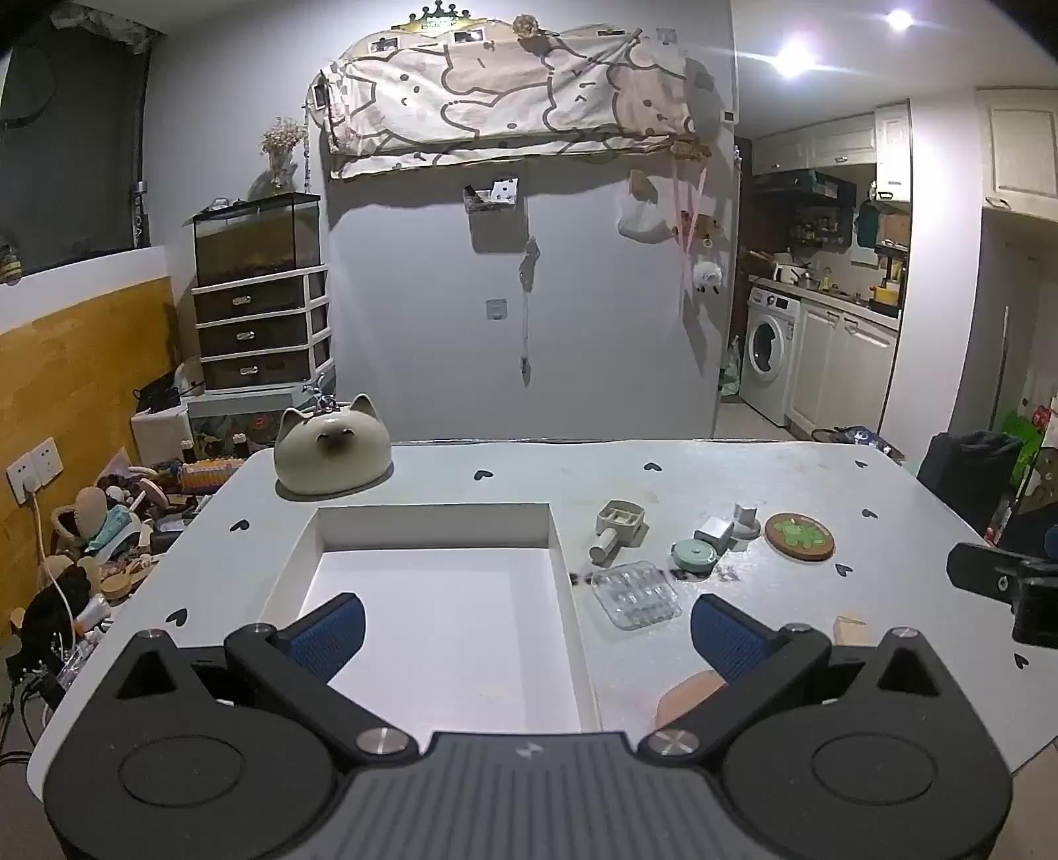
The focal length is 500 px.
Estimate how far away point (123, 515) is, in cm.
78.4
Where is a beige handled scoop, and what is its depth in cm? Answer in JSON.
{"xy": [619, 526], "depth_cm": 54.0}
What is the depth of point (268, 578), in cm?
47.8
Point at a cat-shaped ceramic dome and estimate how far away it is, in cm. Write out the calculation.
Position in the image: (332, 455)
Endpoints: (322, 412), (340, 495)
Size in pixels = √((340 - 322)² + (495 - 412)²) = 85 px
True size ≈ 11.3 cm
Distance from the camera = focal length · true size / size in pixels = 500 · 11.3 / 85 = 66.5 cm
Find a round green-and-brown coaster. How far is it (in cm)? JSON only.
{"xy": [801, 536], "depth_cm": 54.0}
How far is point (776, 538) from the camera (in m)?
0.541
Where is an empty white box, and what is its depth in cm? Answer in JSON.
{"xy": [424, 530], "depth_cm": 53.1}
